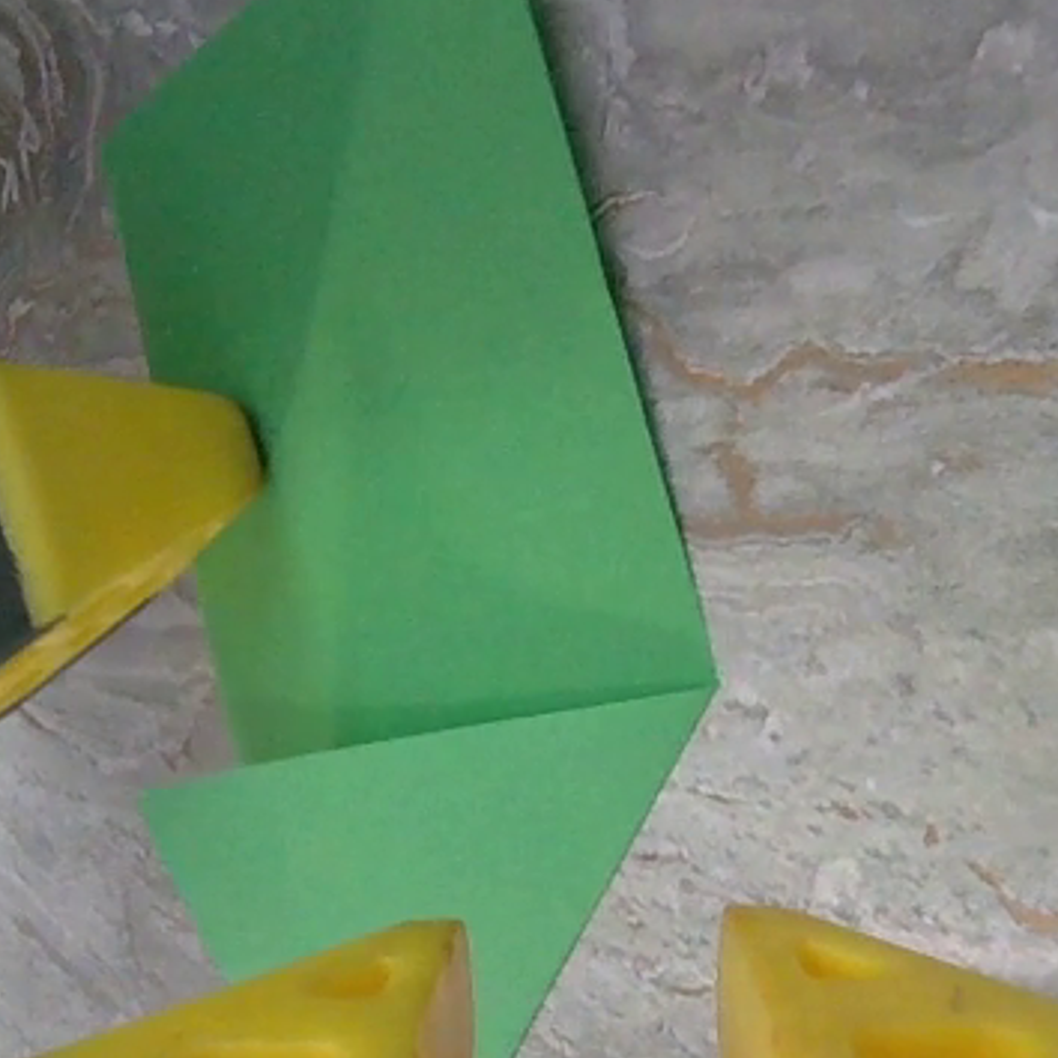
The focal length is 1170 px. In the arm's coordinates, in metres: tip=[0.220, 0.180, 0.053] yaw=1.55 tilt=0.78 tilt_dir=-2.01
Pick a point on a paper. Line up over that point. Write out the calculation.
Paper: pixel (455, 632)
Going straight down, the gripper lands at: (848, 815)
Offset right in the picture ≈ -0.057 m
Offset up in the picture ≈ 0.012 m
Picture right, in the arm's axes = (cos(yaw), sin(yaw)) = (cos(1.55), sin(1.55)) = (0.021, 1.000)
Picture up, in the arm's axes = (-sin(yaw), cos(yaw)) = (-1.000, 0.021)
Move = offset right × picture right + offset up × picture up = -0.057 × (0.021, 1.000) + 0.012 × (-1.000, 0.021) = (-0.013, -0.057) m
Goal = tip + move = (0.220, 0.180) + (-0.013, -0.057) = (0.207, 0.123) m
Length of the move = √((-0.013)² + (-0.057)²) = 0.058 m
Lined up to begin with (within 0.02 m)? 0.058 ≥ 0.02, so no
